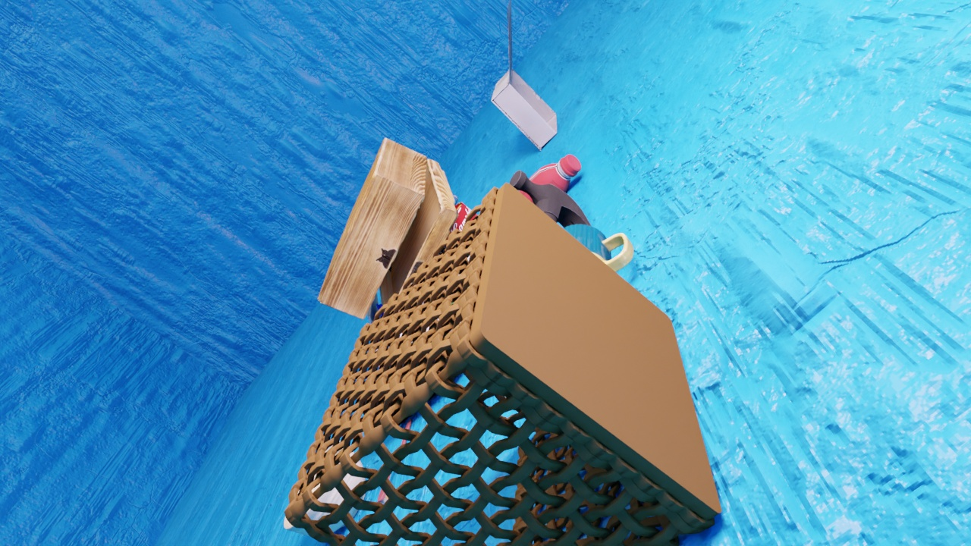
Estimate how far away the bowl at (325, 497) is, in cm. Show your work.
Edge pixels: (282, 526), (362, 465)
Actual size parallel to the image plane ~ 15.4 cm
Size in pixels = sqrt((362 - 282)**2 + (526 - 465)**2) = 101 px
Focal length ~ 700 px
Distance = focal length * actual size / size in pixels = 700 * 15.4 / 101 = 106.7 cm
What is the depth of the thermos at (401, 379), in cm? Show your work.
Edge pixels: (449, 335), (364, 425)
Actual size parallel to the image plane ~ 19.5 cm
Size in pixels = sqrt((449 - 364)**2 + (425 - 335)**2) = 124 px
Distance = focal length * actual size / size in pixels = 700 * 19.5 / 124 = 110.1 cm
